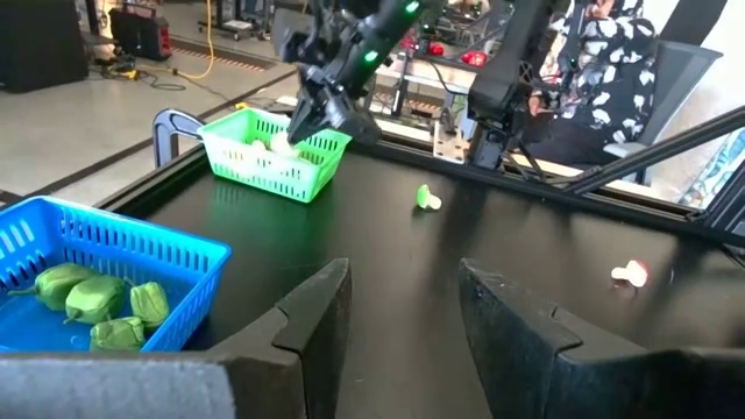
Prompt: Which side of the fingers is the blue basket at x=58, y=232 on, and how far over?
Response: left 247 mm

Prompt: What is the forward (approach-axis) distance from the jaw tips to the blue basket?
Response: about 159 mm

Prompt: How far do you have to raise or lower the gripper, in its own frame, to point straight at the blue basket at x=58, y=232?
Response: down 53 mm

